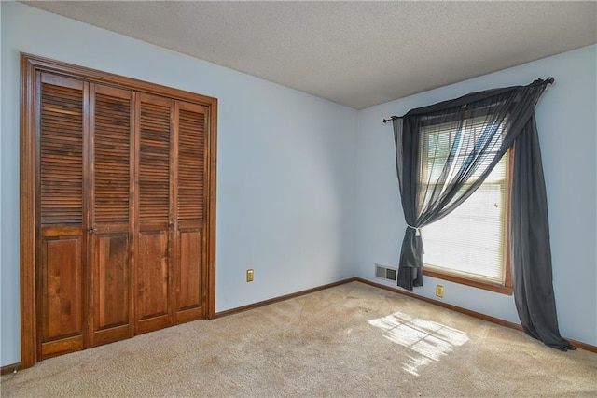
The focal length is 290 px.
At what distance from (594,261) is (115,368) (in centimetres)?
367

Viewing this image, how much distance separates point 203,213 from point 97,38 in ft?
5.23

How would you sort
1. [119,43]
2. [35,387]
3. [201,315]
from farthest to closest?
[201,315], [119,43], [35,387]

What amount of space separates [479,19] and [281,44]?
4.69 feet

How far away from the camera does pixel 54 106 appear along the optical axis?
6.79 ft

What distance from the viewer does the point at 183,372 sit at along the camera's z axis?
1.97 meters

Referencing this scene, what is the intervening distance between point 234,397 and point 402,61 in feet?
9.52

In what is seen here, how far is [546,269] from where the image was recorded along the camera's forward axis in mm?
2432

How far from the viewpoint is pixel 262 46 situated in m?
2.40

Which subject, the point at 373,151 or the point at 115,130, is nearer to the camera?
the point at 115,130

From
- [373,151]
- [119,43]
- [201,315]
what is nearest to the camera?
[119,43]

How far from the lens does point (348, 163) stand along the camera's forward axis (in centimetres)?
409

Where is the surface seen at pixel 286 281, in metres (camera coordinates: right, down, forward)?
(-0.14, 0.97, 3.40)

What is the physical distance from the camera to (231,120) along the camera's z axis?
2904mm

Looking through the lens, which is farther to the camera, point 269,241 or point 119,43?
point 269,241

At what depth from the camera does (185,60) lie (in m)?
2.61

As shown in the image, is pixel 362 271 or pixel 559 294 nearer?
pixel 559 294

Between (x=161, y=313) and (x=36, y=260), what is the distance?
1010mm

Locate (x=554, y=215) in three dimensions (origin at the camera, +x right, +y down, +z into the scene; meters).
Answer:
(2.17, 0.14, 2.47)

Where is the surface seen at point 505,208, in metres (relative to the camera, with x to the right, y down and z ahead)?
(1.97, 0.09, 2.77)

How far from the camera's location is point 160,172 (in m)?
2.53

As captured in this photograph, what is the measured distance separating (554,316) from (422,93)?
2.52 meters

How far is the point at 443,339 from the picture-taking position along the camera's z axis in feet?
8.07
